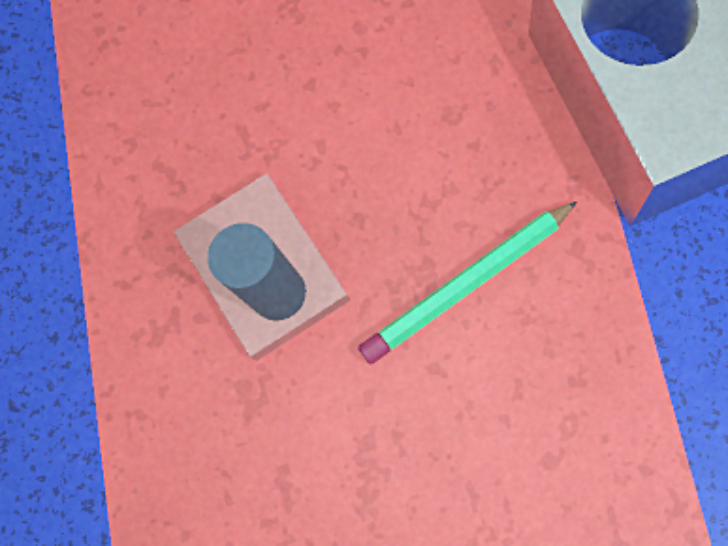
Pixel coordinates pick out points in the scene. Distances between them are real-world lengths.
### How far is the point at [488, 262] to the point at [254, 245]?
10.1 centimeters

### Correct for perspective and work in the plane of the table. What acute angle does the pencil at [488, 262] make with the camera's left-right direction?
35°

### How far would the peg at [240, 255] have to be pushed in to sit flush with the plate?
5.2 centimeters

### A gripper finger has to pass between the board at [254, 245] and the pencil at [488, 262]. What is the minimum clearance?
2.0 centimeters

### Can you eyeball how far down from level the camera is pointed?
71°

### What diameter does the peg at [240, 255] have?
2.5 centimeters

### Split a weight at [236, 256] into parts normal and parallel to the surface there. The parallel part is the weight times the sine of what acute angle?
0°

